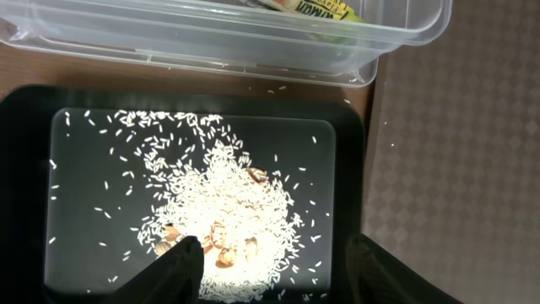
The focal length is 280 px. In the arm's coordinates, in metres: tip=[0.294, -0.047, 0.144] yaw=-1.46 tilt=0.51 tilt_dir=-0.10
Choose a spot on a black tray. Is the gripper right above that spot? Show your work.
Black tray: pixel (30, 105)
Where the gripper would land: (250, 196)
Error right in the image ≈ -0.169 m
Error up in the image ≈ 0.071 m
Image right, in the arm's axes = (cos(yaw), sin(yaw)) = (cos(-1.46), sin(-1.46)) = (0.111, -0.994)
Image up, in the arm's axes = (-sin(yaw), cos(yaw)) = (0.994, 0.111)
Move = error right * image right + error up * image up = -0.169 * (0.111, -0.994) + 0.071 * (0.994, 0.111) = (0.052, 0.176) m
Goal = tip + move = (0.294, -0.047) + (0.052, 0.176) = (0.346, 0.129) m
Distance to move = sqrt(0.052^2 + 0.176^2) = 0.184 m
Lined up (within 0.02 m)? 0.184 >= 0.02, so no
